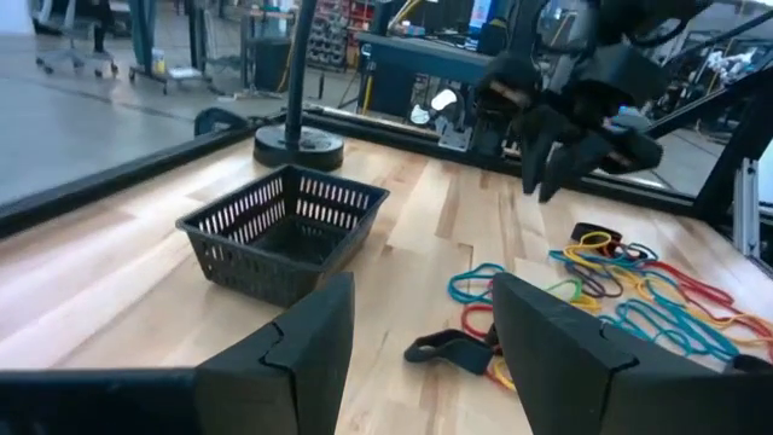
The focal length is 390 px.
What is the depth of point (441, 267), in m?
0.372
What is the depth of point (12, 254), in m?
0.288
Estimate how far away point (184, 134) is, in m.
2.856
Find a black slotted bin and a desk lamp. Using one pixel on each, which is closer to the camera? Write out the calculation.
Black slotted bin: pixel (280, 233), depth ≈ 37.3 cm
Desk lamp: pixel (291, 143), depth ≈ 52.8 cm
Comparison: 37.3 < 52.8
Answer: black slotted bin
